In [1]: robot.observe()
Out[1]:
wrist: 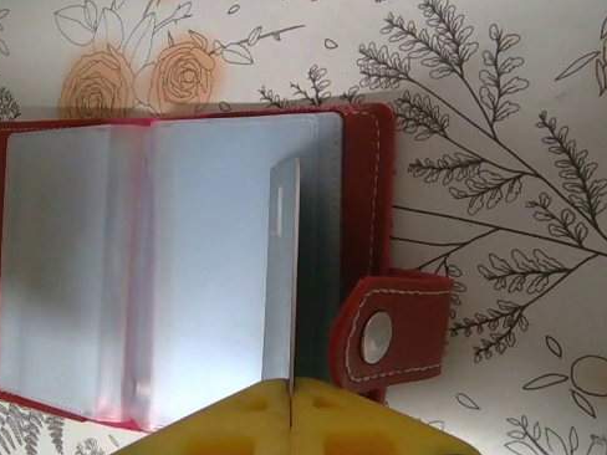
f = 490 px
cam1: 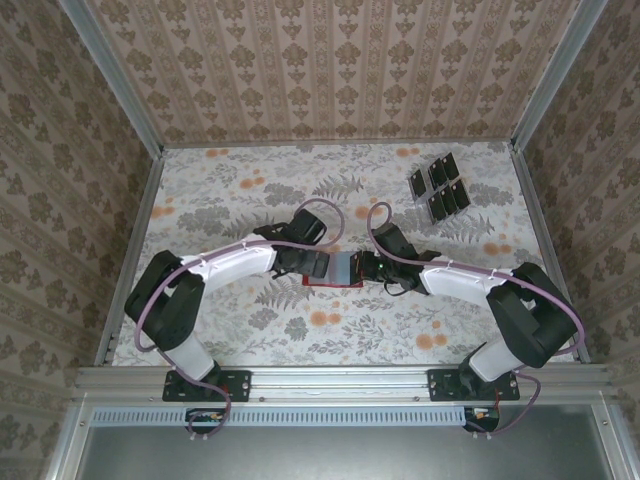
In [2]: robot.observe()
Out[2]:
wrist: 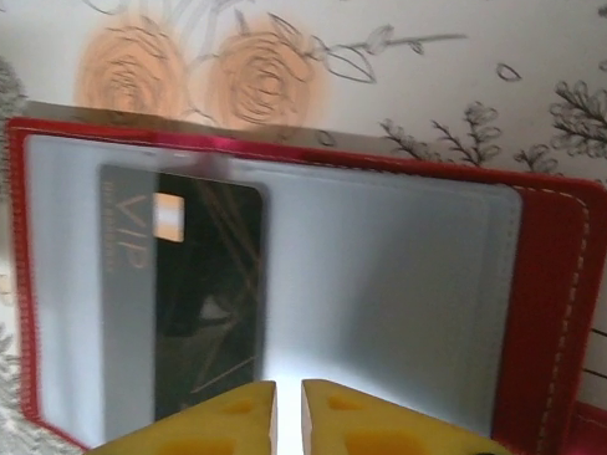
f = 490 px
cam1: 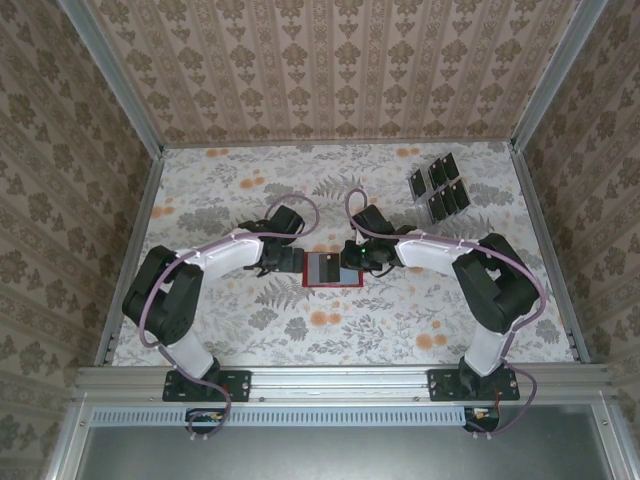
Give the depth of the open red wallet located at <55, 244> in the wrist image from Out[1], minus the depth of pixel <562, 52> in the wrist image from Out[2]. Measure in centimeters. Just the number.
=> 8
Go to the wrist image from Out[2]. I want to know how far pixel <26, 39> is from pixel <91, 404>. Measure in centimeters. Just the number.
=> 12
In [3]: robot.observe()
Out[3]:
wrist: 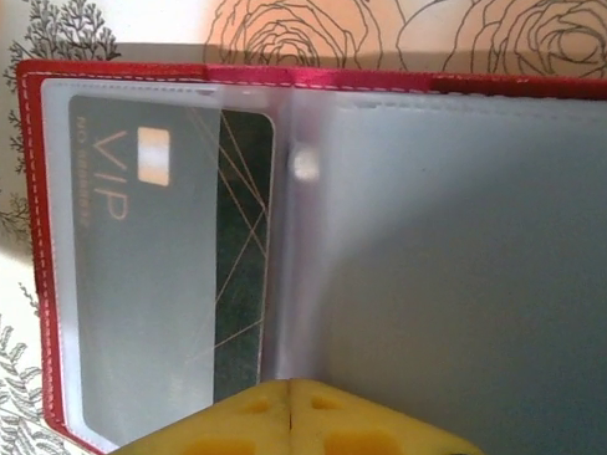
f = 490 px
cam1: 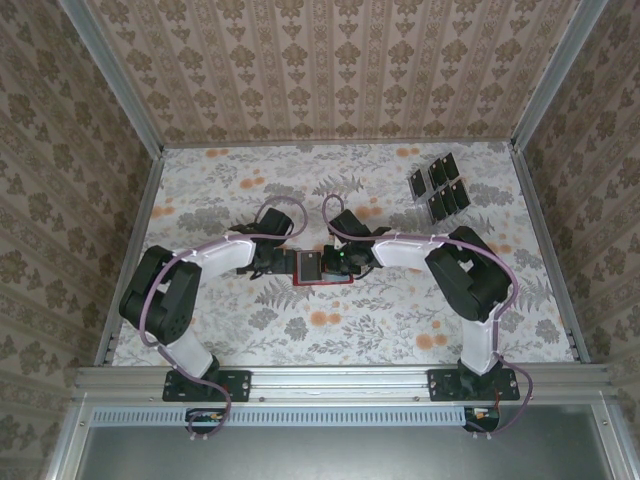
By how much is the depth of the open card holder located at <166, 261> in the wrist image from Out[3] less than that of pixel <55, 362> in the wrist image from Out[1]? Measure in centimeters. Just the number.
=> 6
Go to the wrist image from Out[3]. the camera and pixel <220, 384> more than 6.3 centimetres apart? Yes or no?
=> yes
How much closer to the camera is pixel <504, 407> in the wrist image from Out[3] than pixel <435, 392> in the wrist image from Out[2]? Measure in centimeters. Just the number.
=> 2
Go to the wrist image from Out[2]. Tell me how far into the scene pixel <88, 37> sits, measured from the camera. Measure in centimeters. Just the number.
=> 13
